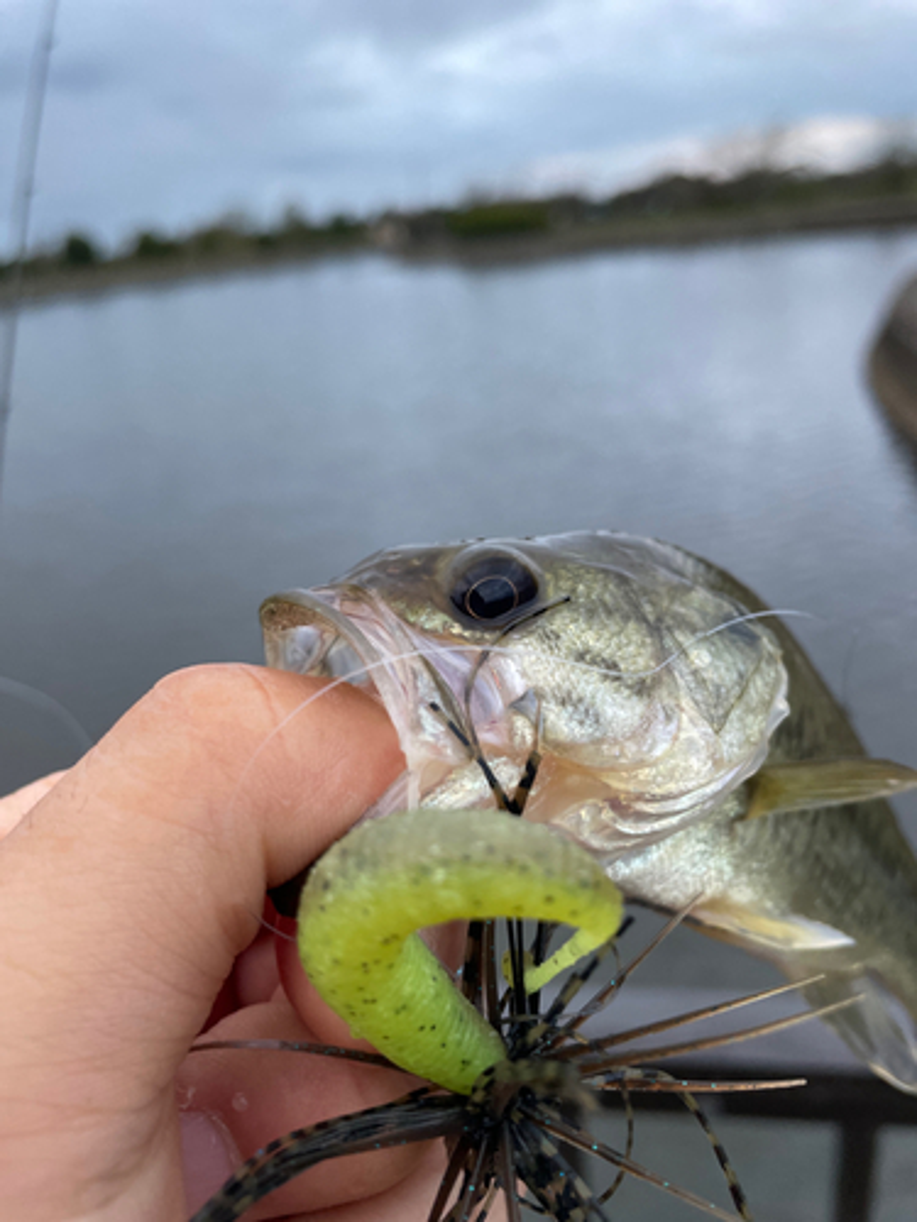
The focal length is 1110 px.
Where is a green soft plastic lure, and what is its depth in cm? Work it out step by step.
Pixel: (429, 893)
Edge pixels: (319, 991), (585, 851)
Size in the image = √((585 − 319)² + (991 − 851)²) = 301 px
Real size ≈ 3.4 cm
Distance = focal length × real size ÷ size in the image = 1110 × 3.4 ÷ 301 = 12.5 cm
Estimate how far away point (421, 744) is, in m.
0.162
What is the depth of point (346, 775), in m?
0.161
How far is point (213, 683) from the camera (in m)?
0.156
